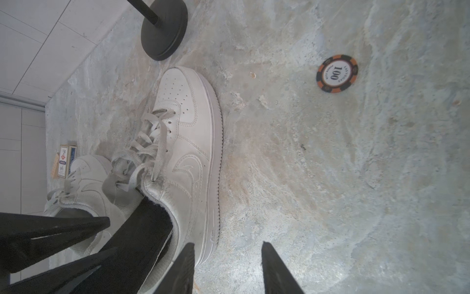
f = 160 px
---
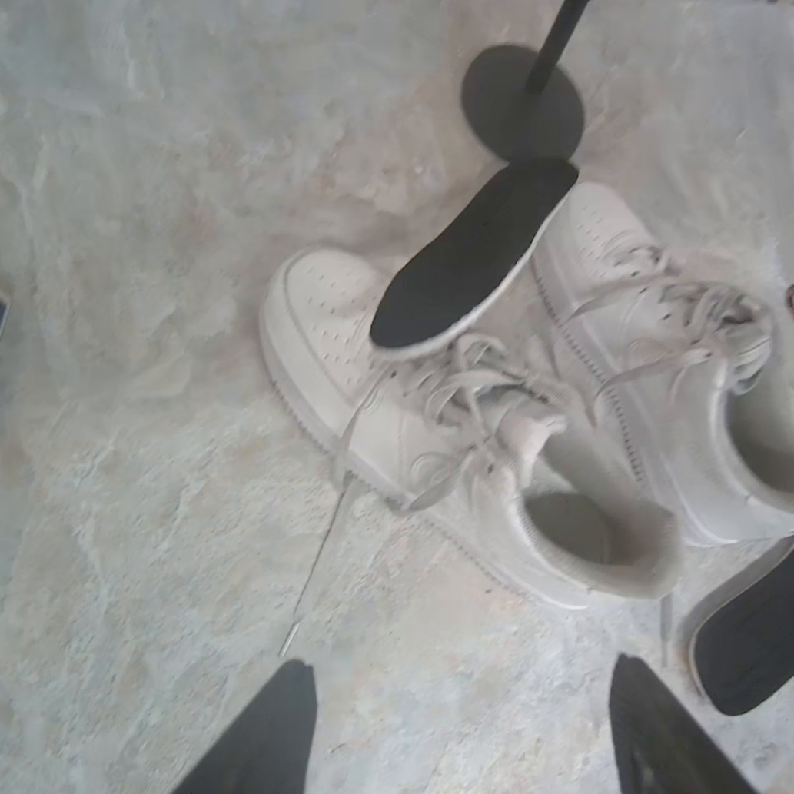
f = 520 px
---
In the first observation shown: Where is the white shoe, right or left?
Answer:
left
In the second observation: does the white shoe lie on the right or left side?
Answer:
right
